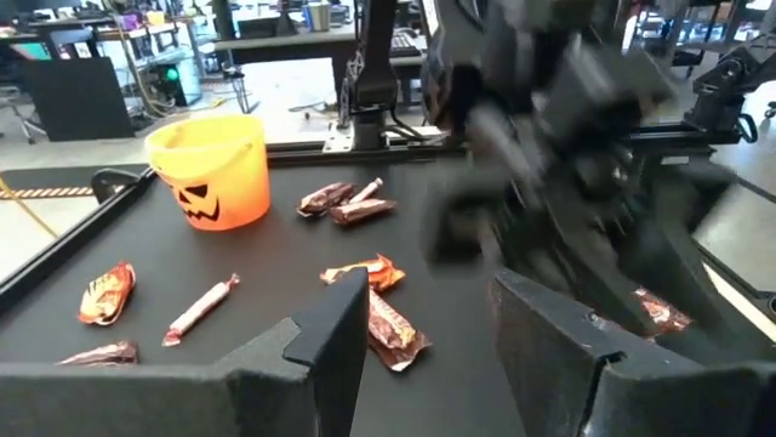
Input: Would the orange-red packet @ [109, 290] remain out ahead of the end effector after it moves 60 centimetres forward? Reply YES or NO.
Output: NO
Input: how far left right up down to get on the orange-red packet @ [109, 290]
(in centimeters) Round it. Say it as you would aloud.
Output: left by twenty-nine centimetres, down by fourteen centimetres
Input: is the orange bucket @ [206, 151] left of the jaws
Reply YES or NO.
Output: YES
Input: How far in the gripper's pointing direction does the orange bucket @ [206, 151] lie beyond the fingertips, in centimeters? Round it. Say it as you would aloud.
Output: thirty-five centimetres
